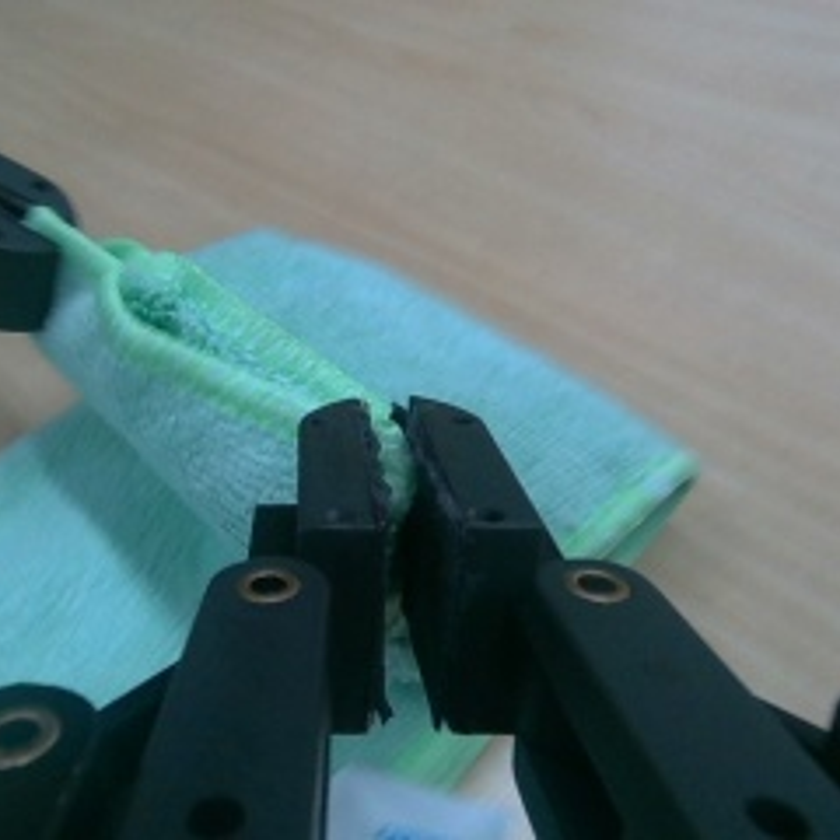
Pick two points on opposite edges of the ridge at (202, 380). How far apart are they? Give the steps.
Real size ≈ 2.9 cm
Edge pixels: (144, 461), (253, 310)
Apparent size = √((253 - 144)² + (461 - 310)²) = 186 px
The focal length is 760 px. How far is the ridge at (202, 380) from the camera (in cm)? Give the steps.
Depth = focal length × real size / apparent size = 760 × 2.9 / 186 = 11.8 cm
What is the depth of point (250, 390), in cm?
10.2
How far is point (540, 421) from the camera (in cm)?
13.7
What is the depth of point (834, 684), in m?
0.13
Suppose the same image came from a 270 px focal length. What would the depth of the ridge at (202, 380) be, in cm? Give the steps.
Depth = focal length × real size / apparent size = 270 × 2.9 / 186 = 4.2 cm
